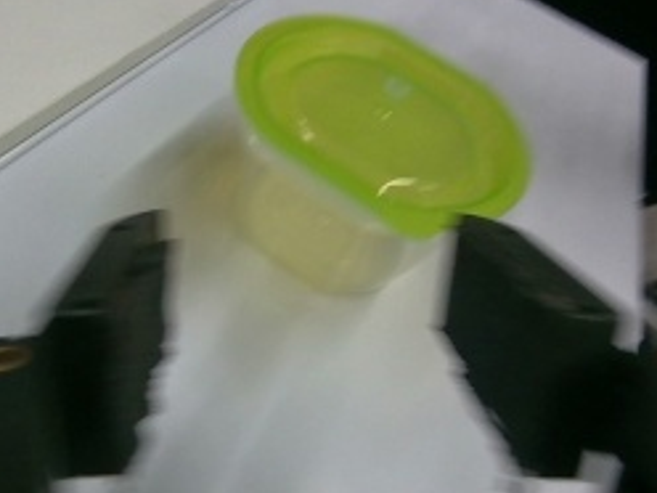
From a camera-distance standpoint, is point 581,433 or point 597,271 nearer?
point 581,433

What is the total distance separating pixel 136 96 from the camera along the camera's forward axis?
0.248m

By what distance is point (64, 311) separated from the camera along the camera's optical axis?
69 millimetres

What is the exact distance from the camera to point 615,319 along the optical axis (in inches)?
2.99

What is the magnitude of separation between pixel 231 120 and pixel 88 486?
169mm

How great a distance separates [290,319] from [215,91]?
127 millimetres

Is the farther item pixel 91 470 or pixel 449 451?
pixel 449 451

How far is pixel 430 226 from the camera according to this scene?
16.8cm

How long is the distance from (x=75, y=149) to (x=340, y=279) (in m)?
0.116

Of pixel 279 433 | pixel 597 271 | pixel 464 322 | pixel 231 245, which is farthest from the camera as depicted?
pixel 597 271

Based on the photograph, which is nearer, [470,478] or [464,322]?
[464,322]

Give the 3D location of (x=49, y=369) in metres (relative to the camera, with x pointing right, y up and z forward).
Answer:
(-0.035, -0.015, 0.068)

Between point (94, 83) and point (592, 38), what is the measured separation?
409mm

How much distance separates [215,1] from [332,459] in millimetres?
236

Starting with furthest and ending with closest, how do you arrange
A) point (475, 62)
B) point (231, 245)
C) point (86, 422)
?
point (475, 62) > point (231, 245) > point (86, 422)

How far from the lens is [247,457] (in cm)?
16.8

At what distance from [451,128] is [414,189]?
0.042 m

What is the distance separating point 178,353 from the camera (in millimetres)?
181

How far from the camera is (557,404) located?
0.079 m

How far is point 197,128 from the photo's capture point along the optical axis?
25.0 centimetres

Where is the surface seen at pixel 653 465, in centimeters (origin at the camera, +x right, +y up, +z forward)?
(3.3, -2.2, 6.4)

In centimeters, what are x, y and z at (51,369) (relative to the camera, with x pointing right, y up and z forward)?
(-3.5, -1.6, 6.9)

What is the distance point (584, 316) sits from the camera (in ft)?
0.248
